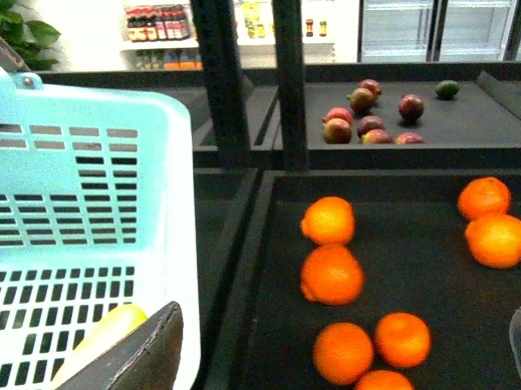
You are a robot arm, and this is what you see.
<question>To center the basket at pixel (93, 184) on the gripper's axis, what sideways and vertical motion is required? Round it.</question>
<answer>Left 9 inches, then down 4 inches.</answer>
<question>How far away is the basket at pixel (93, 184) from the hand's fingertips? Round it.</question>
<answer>About 15 inches.</answer>
